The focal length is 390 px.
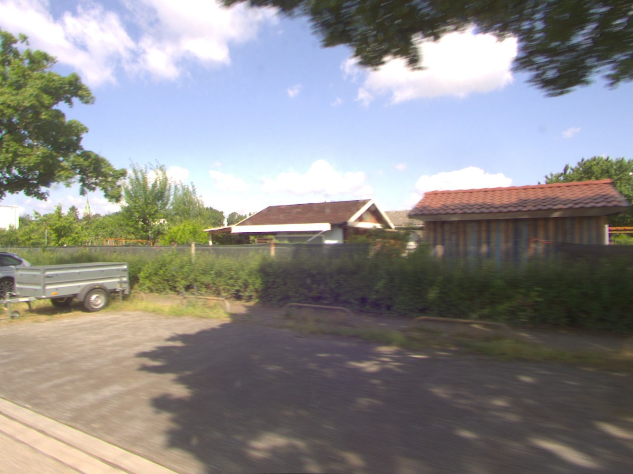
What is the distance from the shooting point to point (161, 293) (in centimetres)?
1224

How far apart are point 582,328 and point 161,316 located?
8.25m

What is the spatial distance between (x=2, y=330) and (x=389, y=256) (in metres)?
8.33

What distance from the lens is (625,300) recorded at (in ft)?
22.6

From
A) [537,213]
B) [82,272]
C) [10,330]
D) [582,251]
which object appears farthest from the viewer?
[537,213]

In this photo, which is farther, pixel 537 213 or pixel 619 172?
pixel 619 172

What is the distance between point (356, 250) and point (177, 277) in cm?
589

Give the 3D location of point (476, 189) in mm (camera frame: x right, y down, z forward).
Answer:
(4898, -1408, 12284)

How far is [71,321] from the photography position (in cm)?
758

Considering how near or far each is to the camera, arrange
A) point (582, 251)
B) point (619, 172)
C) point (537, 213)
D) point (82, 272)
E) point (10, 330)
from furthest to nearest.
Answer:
point (619, 172)
point (537, 213)
point (82, 272)
point (582, 251)
point (10, 330)

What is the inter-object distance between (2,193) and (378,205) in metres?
12.0

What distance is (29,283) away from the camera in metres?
8.25

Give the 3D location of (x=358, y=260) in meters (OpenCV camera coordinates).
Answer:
(1.00, 0.54, 9.36)

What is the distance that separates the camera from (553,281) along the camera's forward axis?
7491 millimetres

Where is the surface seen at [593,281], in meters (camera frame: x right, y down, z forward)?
(5.03, 0.78, 7.34)

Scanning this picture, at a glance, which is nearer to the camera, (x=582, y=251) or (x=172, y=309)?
(x=582, y=251)

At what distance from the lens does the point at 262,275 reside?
1033 cm

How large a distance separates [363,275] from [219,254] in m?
5.17

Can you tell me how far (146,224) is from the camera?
1868cm

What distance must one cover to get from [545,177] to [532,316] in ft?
140

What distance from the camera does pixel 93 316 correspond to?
8186 mm

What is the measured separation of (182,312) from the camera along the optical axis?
8400 millimetres

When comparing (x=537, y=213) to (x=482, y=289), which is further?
(x=537, y=213)
